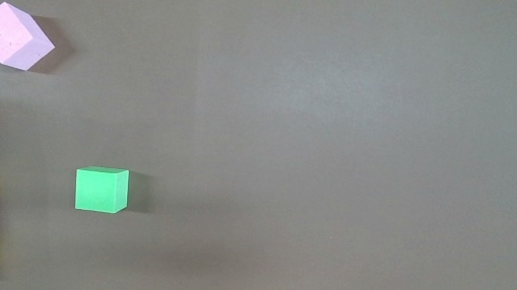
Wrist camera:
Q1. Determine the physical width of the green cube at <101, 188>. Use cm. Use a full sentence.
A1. Side to side, the width of the green cube at <101, 188> is about 7.5 centimeters.

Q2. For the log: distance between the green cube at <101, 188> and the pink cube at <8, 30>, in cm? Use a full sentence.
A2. Going straight from the green cube at <101, 188> to the pink cube at <8, 30> covers 25.1 centimeters.

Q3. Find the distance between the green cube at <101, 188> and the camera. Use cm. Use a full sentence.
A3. Looking through the camera, the green cube at <101, 188> is about 58.6 centimeters away.

